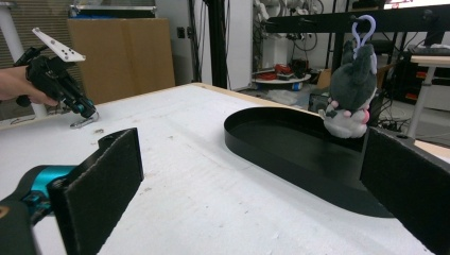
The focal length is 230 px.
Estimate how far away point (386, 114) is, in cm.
207.1
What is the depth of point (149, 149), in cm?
38.5
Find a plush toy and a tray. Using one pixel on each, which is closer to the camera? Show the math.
Plush toy: pixel (346, 116), depth ≈ 30.3 cm
Tray: pixel (278, 136), depth ≈ 40.6 cm
Comparison: 30.3 < 40.6
Closer: plush toy
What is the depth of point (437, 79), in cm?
149.6
